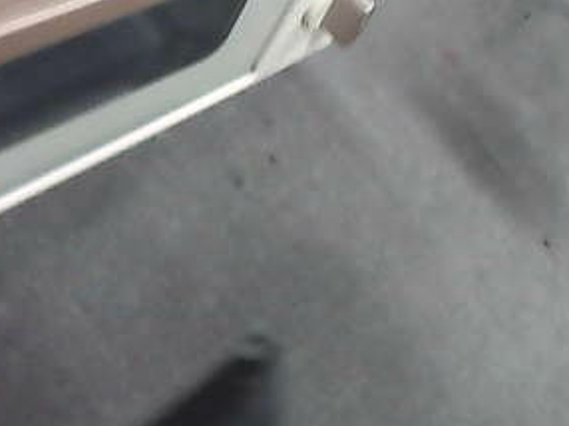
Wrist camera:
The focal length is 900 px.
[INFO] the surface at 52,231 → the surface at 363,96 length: 18.8 cm
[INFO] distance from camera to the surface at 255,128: 46.8 cm
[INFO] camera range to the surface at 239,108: 47.1 cm
